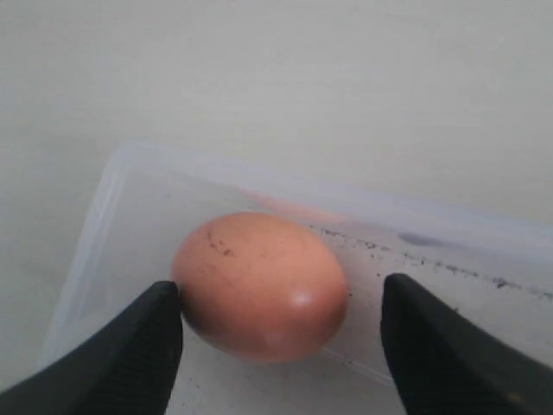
From where this photo was taken, how far away is pixel [479, 128]?
1) 0.072 m
2) 0.138 m
Answer: 2
What is the direct line distance between pixel [543, 93] and pixel [273, 349]?
1) 0.038 m
2) 0.111 m
3) 0.065 m
Answer: 2
how far pixel [40, 63] from pixel [416, 232]
1) 0.394 m
2) 0.565 m
3) 0.810 m
4) 0.274 m
Answer: 4
Of the two, pixel [19, 152] and pixel [416, 232], which one is farther back?
1) pixel [416, 232]
2) pixel [19, 152]
Answer: 2
Would you say pixel [543, 93] sits under 0.08 m away from the camera?
1) No
2) Yes
Answer: 1
Less than 0.6 m from the camera: is that where pixel [122, 49] is?
1) No
2) Yes
Answer: 2
Which is at less depth: pixel [40, 63] or pixel [273, 349]?
1) pixel [40, 63]
2) pixel [273, 349]
Answer: 2
Estimate the distance that separates pixel [479, 128] and pixel [122, 49].
1) 0.141 m
2) 0.284 m
3) 0.403 m
4) 0.200 m
Answer: 4
